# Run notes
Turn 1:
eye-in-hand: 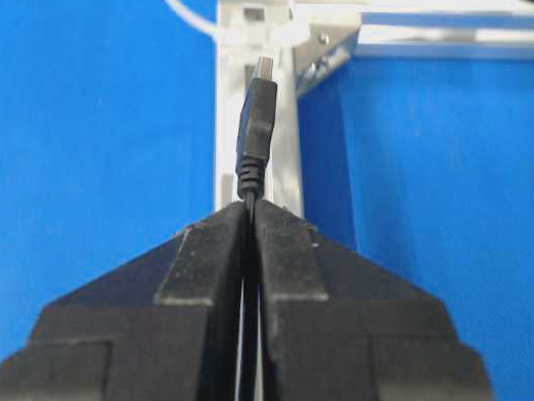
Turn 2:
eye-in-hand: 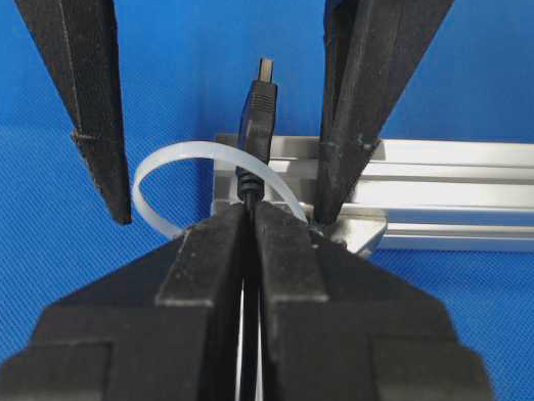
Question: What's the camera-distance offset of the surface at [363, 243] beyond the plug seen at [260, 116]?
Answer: about 39 mm

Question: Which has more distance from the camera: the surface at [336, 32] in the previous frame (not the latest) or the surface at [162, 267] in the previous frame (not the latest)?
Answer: the surface at [336, 32] in the previous frame (not the latest)

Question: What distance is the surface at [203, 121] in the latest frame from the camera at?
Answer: about 262 mm

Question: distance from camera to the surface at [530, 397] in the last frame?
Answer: about 210 mm

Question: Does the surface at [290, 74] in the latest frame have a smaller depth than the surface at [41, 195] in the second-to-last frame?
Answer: no

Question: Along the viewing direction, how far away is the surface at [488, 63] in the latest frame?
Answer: about 291 mm

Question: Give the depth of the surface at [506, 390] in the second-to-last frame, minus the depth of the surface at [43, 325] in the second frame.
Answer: 132 mm

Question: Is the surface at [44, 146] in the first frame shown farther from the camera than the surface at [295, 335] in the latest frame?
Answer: yes

